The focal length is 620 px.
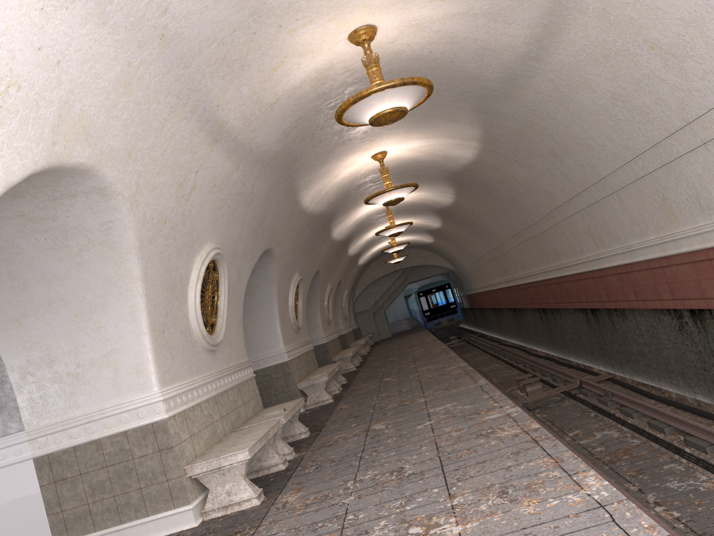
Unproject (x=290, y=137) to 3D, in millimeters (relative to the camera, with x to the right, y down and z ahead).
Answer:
(-836, -1633, 7763)

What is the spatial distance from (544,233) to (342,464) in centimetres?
789

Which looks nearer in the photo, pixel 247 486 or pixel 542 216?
pixel 247 486

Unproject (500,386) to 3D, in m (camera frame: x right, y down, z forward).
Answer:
(3.38, 2.79, 14.61)

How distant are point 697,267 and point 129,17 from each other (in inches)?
247

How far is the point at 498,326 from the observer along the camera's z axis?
23.8 m

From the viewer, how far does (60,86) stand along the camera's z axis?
143 inches

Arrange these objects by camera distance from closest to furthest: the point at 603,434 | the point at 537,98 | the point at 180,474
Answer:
the point at 180,474 < the point at 537,98 < the point at 603,434

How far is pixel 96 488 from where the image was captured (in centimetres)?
552

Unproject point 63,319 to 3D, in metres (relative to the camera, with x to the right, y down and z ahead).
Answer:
(-2.62, 0.46, 5.50)

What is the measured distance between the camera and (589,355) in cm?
1265

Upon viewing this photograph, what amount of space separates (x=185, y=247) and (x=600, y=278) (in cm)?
697

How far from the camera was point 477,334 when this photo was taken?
28761 mm

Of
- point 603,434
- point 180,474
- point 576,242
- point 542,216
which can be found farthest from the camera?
point 542,216

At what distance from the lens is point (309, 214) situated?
11.7 metres

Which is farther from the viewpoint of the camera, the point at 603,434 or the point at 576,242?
the point at 576,242

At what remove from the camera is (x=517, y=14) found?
232 inches

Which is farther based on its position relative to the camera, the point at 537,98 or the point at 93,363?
the point at 537,98

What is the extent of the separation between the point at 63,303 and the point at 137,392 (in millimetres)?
1016

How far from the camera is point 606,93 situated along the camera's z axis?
6585 mm

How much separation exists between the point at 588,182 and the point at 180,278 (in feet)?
19.2

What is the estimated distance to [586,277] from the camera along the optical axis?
1099 cm

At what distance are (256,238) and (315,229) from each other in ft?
13.3
